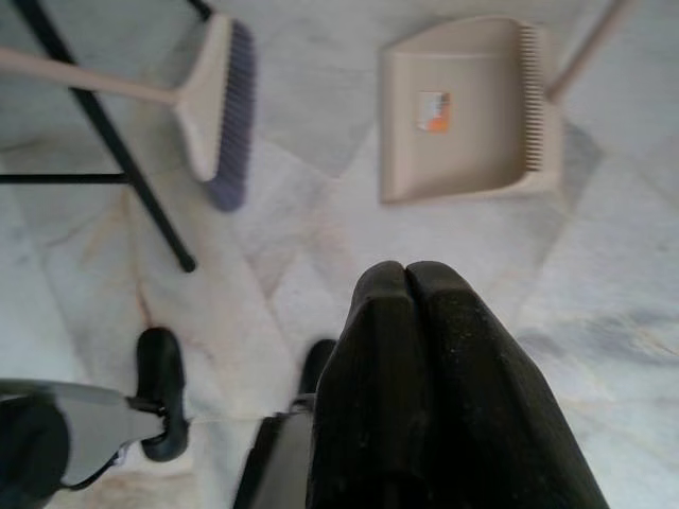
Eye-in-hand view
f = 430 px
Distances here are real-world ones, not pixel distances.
Report the point-to-point distance between the point at (452, 234) and the point at (245, 294). Answer: They're about 330 mm apart.
how far away is the point at (500, 240) from the camera in this shot Answer: 643 mm from the camera.
What's nearer the camera in this picture, the point at (42, 31) or the point at (273, 319)? Answer: I'd say the point at (42, 31).
How far is the point at (452, 234) from where the picture was taken? Answer: 648 mm.
What depth does the camera see the point at (102, 383) at? Answer: The depth is 678 mm.
How far does the point at (273, 319) sit from the point at (500, 240)? Answer: Close to 364 mm.
